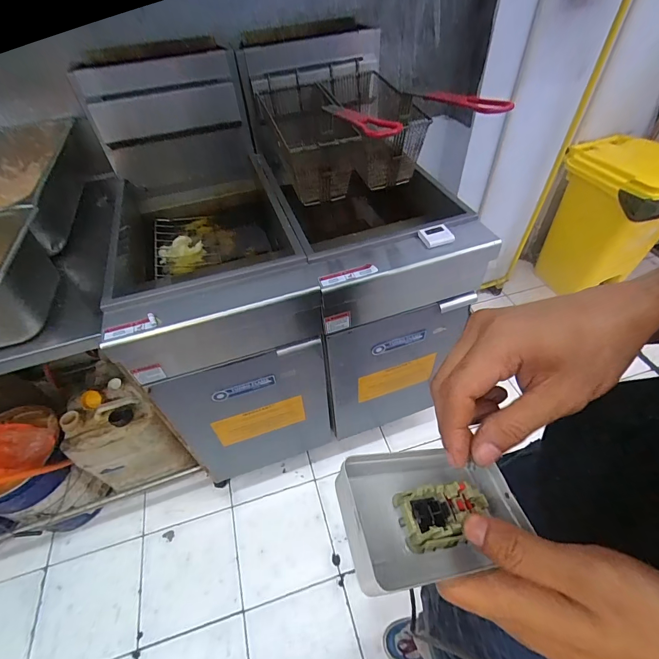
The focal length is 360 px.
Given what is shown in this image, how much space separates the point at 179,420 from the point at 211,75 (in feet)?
2.924

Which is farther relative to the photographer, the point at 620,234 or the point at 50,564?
the point at 620,234

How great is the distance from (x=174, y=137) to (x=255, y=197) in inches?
10.30

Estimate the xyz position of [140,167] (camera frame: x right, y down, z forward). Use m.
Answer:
(-0.526, -0.452, 0.995)

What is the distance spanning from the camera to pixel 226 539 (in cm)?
116.4

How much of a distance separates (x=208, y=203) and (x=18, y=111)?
546mm

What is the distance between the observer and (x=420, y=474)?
227mm

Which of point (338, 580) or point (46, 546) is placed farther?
point (46, 546)

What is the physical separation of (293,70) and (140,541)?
1.473 metres

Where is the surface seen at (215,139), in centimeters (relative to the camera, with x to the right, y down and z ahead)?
(-32.9, -54.8, 103.0)

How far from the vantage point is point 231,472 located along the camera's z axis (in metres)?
1.113

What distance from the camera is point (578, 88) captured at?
4.016 ft

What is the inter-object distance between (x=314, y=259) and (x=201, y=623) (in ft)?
3.547

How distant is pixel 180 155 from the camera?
3.437ft

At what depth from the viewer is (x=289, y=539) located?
1161 mm

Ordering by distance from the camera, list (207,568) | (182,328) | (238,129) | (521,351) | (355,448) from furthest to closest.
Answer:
(355,448) → (207,568) → (238,129) → (182,328) → (521,351)

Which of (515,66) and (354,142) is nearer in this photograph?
(354,142)

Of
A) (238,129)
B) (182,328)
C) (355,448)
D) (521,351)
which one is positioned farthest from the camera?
(355,448)

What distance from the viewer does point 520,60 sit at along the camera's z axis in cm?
112.0

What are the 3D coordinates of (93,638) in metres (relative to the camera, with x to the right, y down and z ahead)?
(-0.671, 0.879, 1.016)

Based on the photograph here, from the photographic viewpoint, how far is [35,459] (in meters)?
1.049

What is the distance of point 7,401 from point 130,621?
95.3 centimetres

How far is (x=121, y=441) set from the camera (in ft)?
3.340
